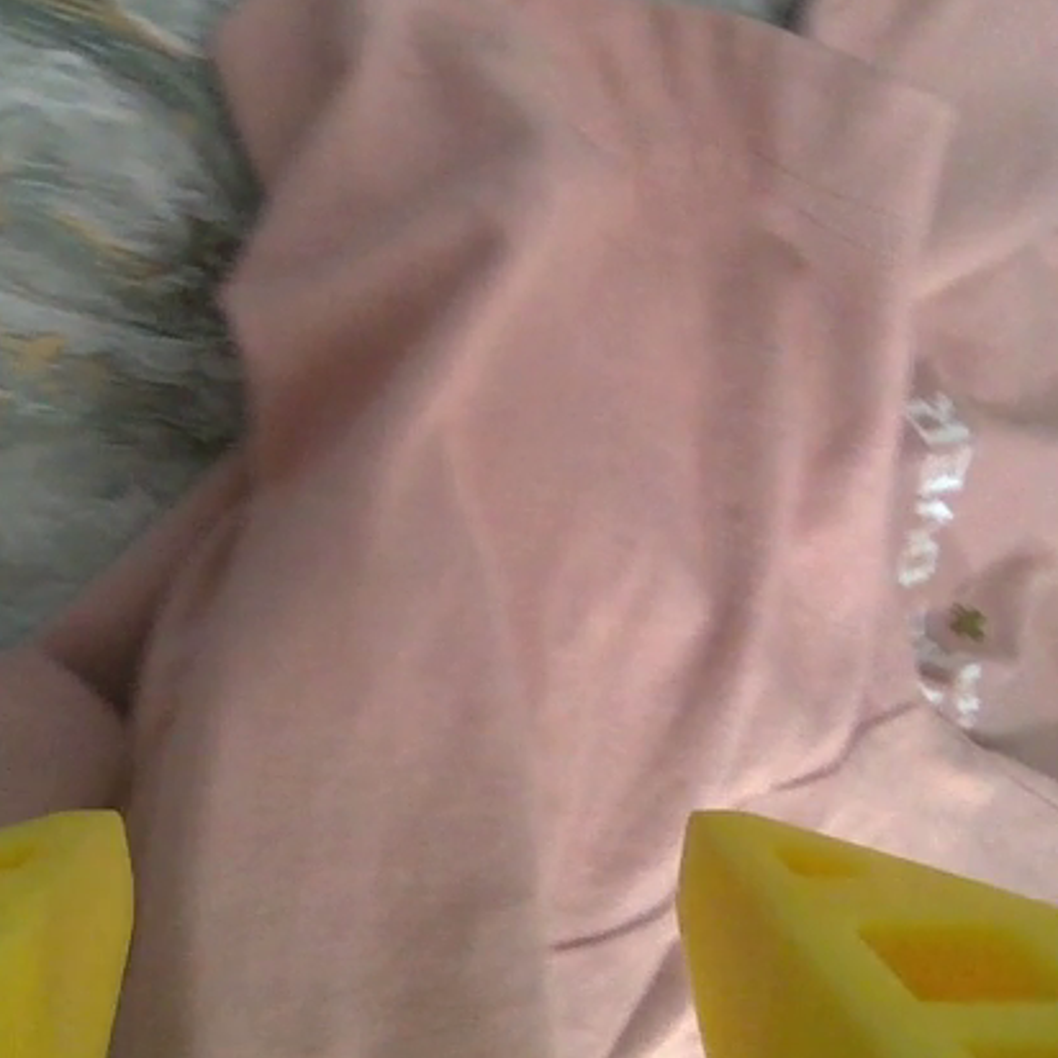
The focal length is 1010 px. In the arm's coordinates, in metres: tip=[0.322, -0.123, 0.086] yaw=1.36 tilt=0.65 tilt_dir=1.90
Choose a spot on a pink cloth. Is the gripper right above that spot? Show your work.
Pink cloth: at (373, 630)
Going straight down, the gripper lands at: (285, 778)
Error right in the image ≈ 0.013 m
Error up in the image ≈ 0.015 m
Image right, in the arm's axes = (cos(yaw), sin(yaw)) = (cos(1.36), sin(1.36)) = (0.209, 0.978)
Image up, in the arm's axes = (-sin(yaw), cos(yaw)) = (-0.978, 0.209)
Move = error right × image right + error up × image up = 0.013 × (0.209, 0.978) + 0.015 × (-0.978, 0.209) = (-0.012, 0.016) m
Target = tip + move = (0.322, -0.123) + (-0.012, 0.016) = (0.310, -0.107) m
Distance to move = √((-0.012)² + 0.016²) = 0.02000 m
Lined up (within 0.02 m)? 0.02000 ≥ 0.02, so no
